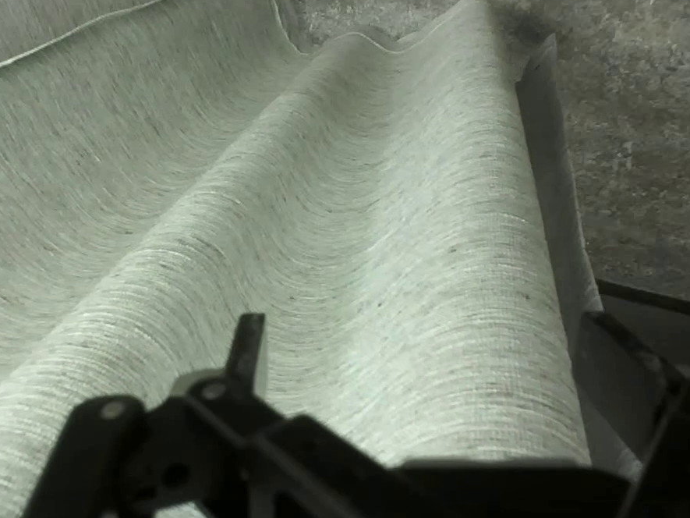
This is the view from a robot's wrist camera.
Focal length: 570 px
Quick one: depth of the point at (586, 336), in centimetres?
15.7 cm
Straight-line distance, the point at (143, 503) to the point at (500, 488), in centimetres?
6.6 cm
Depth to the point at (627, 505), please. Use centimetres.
7.9 cm
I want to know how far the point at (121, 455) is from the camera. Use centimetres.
9.7 cm
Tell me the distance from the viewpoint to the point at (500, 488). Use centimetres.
9.2 cm
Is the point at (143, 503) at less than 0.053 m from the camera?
no
